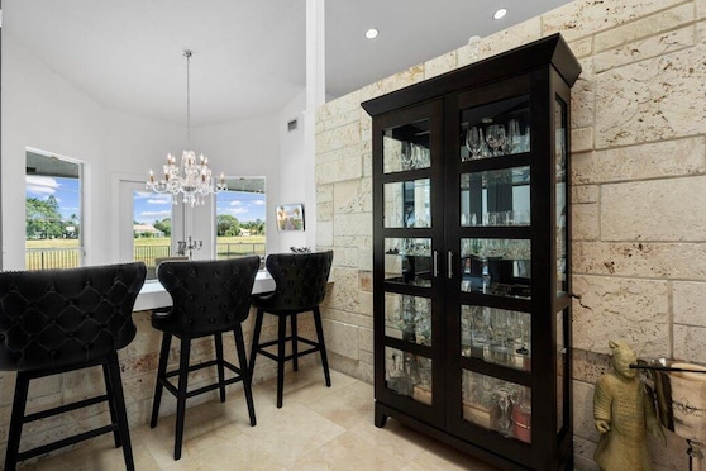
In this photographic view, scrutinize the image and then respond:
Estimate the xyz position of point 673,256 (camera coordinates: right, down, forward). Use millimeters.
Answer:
(1373, 88, 1428)

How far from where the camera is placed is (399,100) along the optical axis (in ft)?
6.45

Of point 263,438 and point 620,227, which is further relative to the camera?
point 263,438

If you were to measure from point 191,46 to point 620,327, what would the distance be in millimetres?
4693

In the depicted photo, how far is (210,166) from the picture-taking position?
257 inches

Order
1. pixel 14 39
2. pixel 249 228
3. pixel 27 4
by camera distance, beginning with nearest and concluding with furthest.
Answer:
pixel 27 4
pixel 14 39
pixel 249 228

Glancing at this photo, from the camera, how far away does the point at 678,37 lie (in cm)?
140

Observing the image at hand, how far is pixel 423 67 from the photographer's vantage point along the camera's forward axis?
7.81 feet

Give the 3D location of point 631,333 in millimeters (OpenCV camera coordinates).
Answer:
(1276, 447, 1537)

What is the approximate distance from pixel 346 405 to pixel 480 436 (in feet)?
3.39

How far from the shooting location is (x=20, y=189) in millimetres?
3926

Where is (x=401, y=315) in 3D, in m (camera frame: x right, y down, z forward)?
(0.31, 0.50, 2.13)

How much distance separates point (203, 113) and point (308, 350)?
16.1 ft

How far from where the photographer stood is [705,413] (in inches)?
48.2

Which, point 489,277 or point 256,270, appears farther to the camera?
point 256,270

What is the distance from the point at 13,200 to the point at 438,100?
459 cm

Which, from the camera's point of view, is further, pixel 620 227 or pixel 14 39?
pixel 14 39

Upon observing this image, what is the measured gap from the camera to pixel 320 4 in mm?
3128

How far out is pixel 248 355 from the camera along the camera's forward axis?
2770mm

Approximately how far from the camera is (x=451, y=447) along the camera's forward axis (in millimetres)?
1946

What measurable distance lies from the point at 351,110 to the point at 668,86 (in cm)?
200

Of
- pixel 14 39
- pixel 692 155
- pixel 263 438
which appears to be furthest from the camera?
pixel 14 39

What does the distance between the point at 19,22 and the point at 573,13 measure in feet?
16.0
